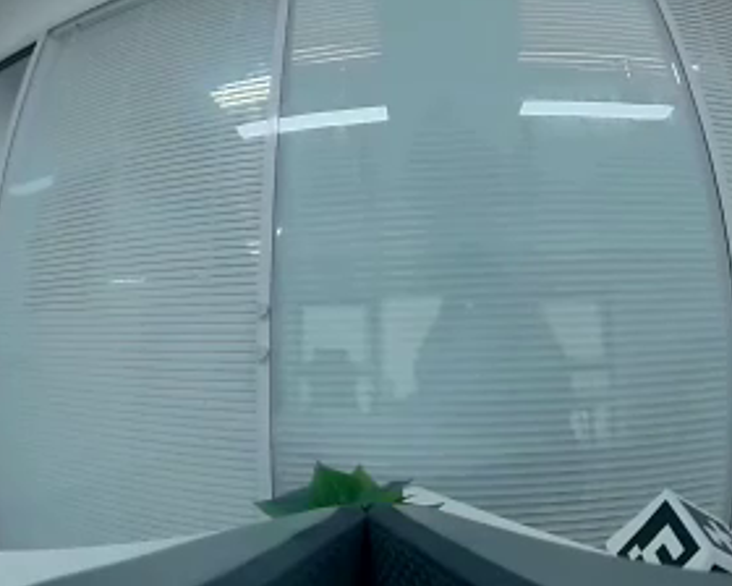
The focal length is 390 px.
Prompt: How far back from the lens is point 461,388?
a: 78.8 centimeters
b: 9.4 centimeters
c: 38.7 centimeters
d: 19.0 centimeters
Response: a

Prompt: Camera distance of point 448,87?
a: 46.1 centimeters
b: 90.7 centimeters
c: 23.4 centimeters
Response: b

Prompt: Let me know the depth of point 372,406.
a: 81.1 centimeters
b: 154.7 centimeters
Response: a

Prompt: Depth to point 213,87, please.
a: 104.0 centimeters
b: 215.6 centimeters
Response: a

Prompt: More than 60 centimeters between the camera and point 409,320?
a: No
b: Yes
Response: b

Prompt: What's the depth to point 61,532?
a: 88.9 centimeters
b: 48.1 centimeters
Response: a

Prompt: For this image, determine the depth of point 317,275.
a: 168.0 centimeters
b: 24.0 centimeters
c: 45.9 centimeters
d: 87.8 centimeters
Response: d

Prompt: In three-dimensional space, how far apart are point 461,388 and point 372,406?
a: 10.6 centimeters
b: 5.9 centimeters
c: 19.1 centimeters
d: 3.3 centimeters
Response: c

